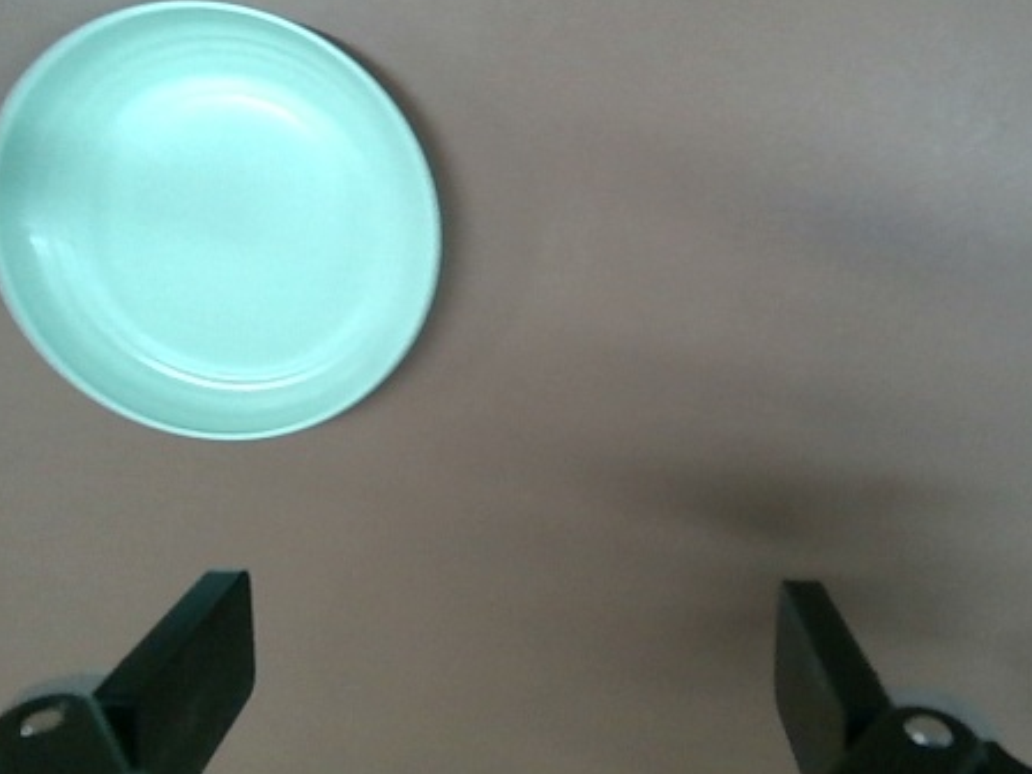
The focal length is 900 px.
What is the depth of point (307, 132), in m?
0.407
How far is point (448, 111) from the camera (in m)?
0.413
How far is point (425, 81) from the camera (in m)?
0.409
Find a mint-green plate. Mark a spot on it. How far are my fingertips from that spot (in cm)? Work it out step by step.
Where the fingertips would meet: at (515, 628), depth ≈ 16.4 cm
Mint-green plate: at (213, 222), depth ≈ 41.6 cm
Forward = object depth - fingertip depth = 41.6 - 16.4 = 25.2 cm
Right of the fingertips ≈ -15.7 cm
Down from the fingertips ≈ -9.4 cm
Straight-line distance = sqrt(forward^2 + right^2 + down^2) = sqrt(25.2^2 + (-15.7)^2 + (-9.4)^2) = 31.1 cm
